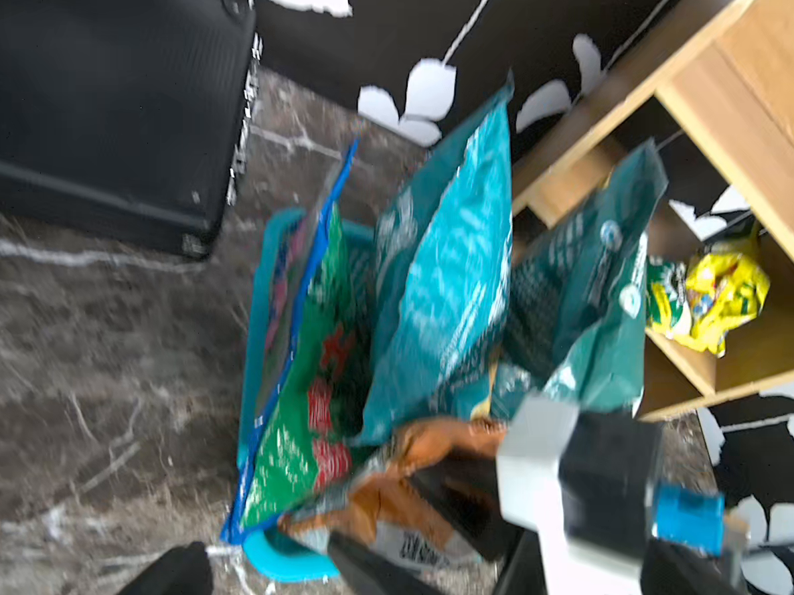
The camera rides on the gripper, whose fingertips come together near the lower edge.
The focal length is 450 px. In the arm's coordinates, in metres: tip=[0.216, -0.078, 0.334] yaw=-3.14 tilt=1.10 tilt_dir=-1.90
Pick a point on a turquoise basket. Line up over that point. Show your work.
Turquoise basket: at (281, 560)
Spot straight below the gripper: (196, 585)
Gap right in the picture ≈ 0.030 m
Gap up in the picture ≈ 0.011 m
Picture right, in the arm's axes = (cos(yaw), sin(yaw)) = (cos(-3.14), sin(-3.14)) = (-1.000, -0.002)
Picture up, in the arm's axes = (-sin(yaw), cos(yaw)) = (0.002, -1.000)
Move = gap right * picture right + gap up * picture up = 0.030 * (-1.000, -0.002) + 0.011 * (0.002, -1.000) = (-0.030, -0.011) m
Goal = tip + move = (0.216, -0.078) + (-0.030, -0.011) = (0.186, -0.089) m
Length of the move = sqrt((-0.030)^2 + (-0.011)^2) = 0.032 m
Lined up to begin with (within 0.02 m)? 0.032 >= 0.02, so no
